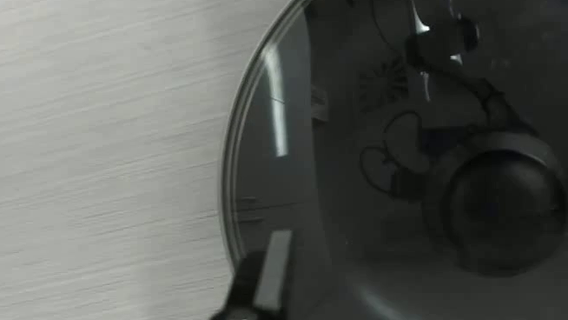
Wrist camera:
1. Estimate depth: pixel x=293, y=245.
148 millimetres
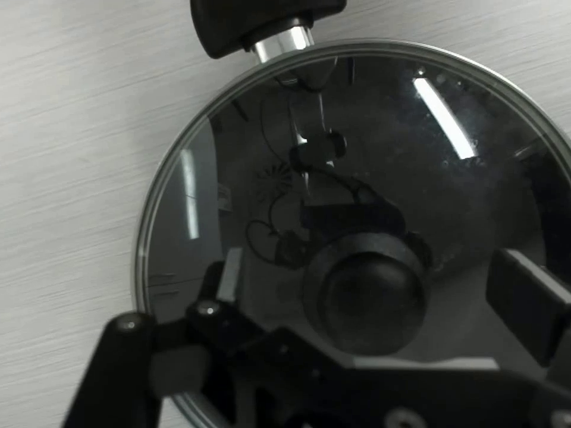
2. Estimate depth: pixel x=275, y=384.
87 millimetres
